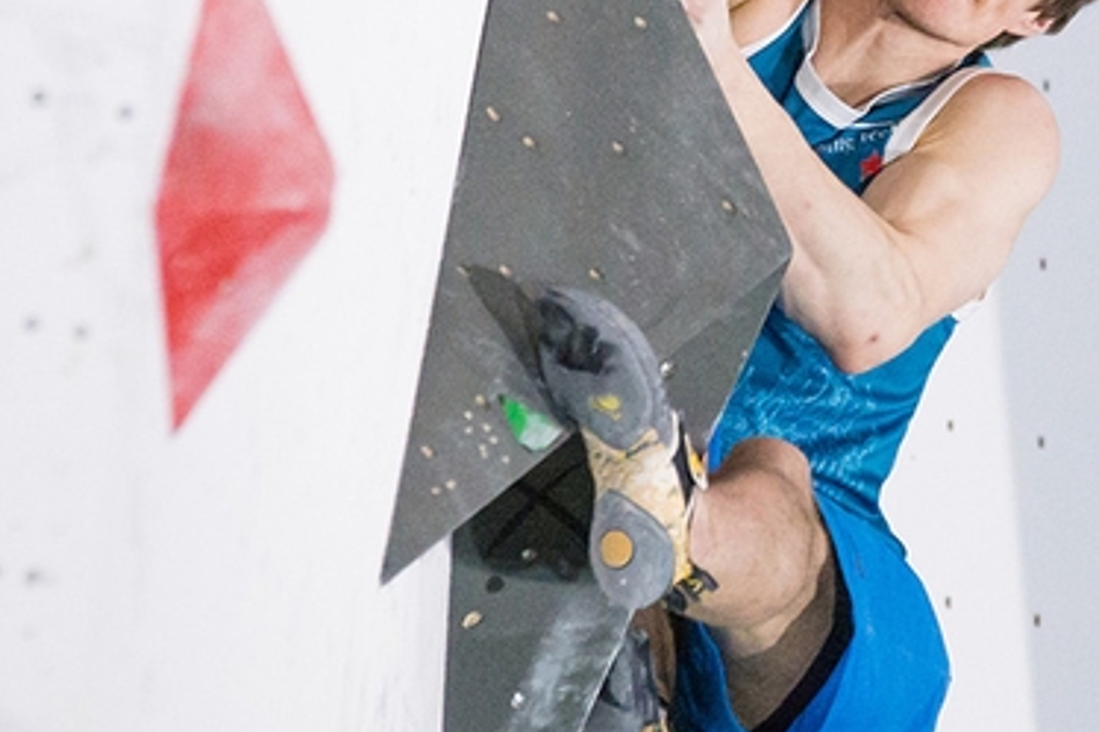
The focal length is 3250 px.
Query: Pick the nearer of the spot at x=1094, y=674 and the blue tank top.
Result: The blue tank top
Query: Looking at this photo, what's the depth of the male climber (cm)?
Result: Around 272 cm
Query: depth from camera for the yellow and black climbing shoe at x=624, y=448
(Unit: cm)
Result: Around 243 cm
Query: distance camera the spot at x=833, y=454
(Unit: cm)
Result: Around 301 cm
